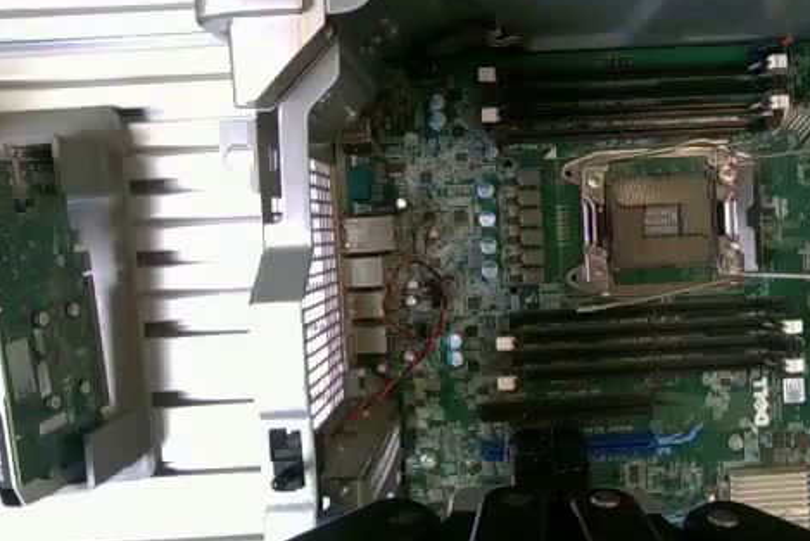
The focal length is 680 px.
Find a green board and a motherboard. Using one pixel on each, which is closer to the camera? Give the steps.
Green board: at (40, 377), depth ≈ 31.4 cm
Motherboard: at (612, 241), depth ≈ 35.7 cm
Compare the depths: 31.4 < 35.7
Closer to the camera: green board
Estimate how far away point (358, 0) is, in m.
0.209
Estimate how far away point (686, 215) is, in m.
0.357
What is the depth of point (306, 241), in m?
0.224
